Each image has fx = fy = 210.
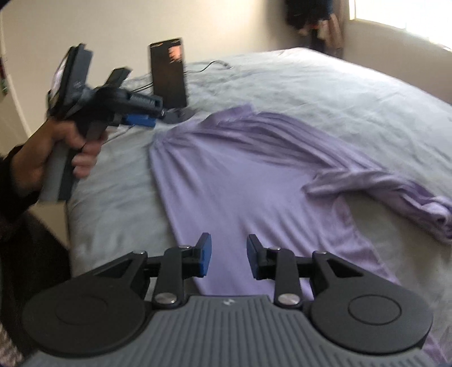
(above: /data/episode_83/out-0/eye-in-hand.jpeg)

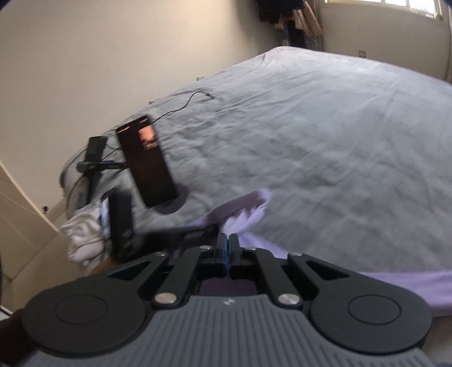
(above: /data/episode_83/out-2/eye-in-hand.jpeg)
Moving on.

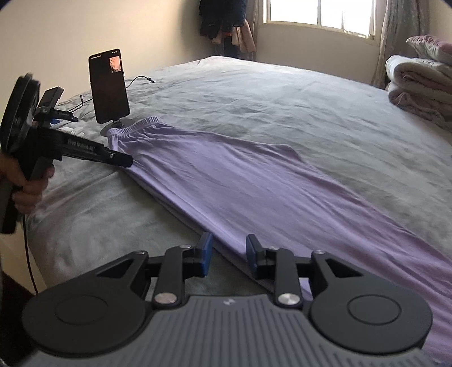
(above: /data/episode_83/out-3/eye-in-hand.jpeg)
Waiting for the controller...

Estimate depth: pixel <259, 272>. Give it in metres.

~0.091 metres

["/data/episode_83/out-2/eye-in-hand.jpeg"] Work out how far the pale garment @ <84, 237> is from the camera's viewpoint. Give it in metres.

~0.377 metres

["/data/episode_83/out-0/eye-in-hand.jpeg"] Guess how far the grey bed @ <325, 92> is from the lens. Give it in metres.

~0.540 metres

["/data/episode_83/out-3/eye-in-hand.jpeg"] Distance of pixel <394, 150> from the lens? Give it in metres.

~0.348 metres

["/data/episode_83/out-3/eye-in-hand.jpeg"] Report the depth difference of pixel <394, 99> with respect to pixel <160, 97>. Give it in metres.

~0.134 metres

